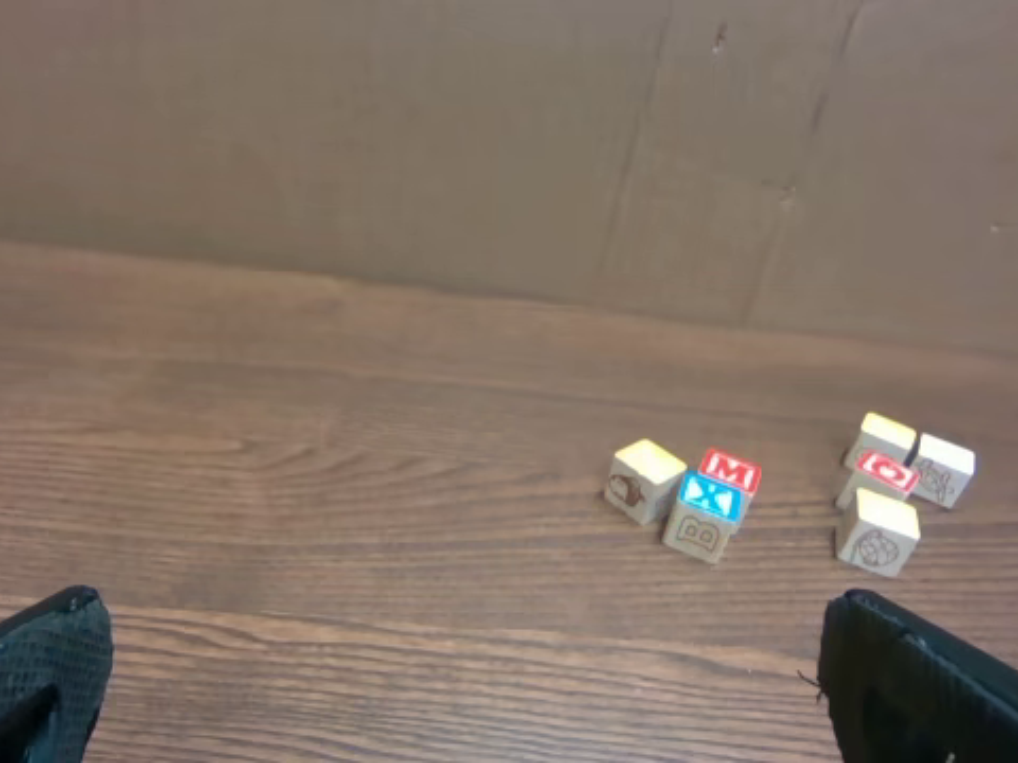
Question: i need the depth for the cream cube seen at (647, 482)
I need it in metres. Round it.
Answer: 0.36 metres

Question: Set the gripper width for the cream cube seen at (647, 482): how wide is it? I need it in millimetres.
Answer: 34 millimetres

